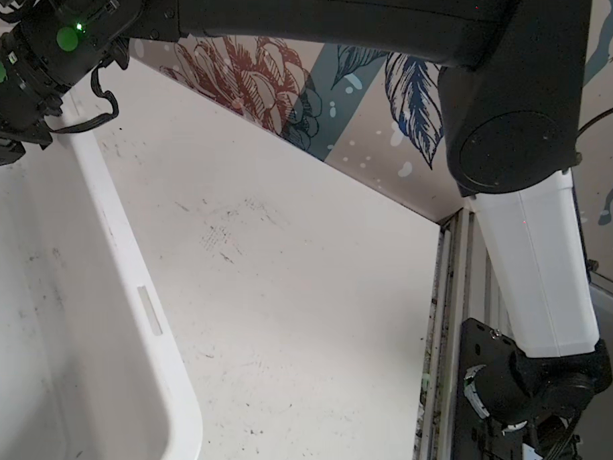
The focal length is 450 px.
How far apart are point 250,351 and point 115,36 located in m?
0.315

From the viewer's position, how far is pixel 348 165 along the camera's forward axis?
0.813 metres

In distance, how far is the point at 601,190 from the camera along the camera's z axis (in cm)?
76.1

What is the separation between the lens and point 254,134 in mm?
711

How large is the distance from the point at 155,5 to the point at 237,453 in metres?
0.351

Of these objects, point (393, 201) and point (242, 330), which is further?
point (393, 201)

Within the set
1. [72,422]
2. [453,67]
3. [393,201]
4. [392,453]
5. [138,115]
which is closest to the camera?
[453,67]

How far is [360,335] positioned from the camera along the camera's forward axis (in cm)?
56.6

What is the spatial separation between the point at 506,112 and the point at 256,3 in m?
0.148

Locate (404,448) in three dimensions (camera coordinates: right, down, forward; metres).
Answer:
(0.095, 0.213, 0.503)

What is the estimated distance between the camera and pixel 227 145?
2.189 feet

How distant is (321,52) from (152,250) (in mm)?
383

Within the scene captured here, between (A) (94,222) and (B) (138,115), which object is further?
(B) (138,115)

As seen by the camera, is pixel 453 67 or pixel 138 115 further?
pixel 138 115

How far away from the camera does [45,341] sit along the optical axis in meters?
0.372

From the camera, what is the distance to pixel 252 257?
56.1cm

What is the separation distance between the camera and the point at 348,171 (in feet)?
2.693

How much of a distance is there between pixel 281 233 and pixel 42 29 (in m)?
0.374

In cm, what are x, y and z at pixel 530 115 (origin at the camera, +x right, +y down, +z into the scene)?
(11.1, -5.5, 29.5)

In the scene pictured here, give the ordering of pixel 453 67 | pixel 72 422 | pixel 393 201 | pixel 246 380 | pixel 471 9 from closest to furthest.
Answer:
pixel 471 9
pixel 453 67
pixel 72 422
pixel 246 380
pixel 393 201

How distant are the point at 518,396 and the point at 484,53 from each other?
36.2 centimetres

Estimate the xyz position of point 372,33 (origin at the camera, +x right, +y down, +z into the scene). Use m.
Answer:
(0.031, -0.102, 0.289)

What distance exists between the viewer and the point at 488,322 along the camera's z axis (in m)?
0.679
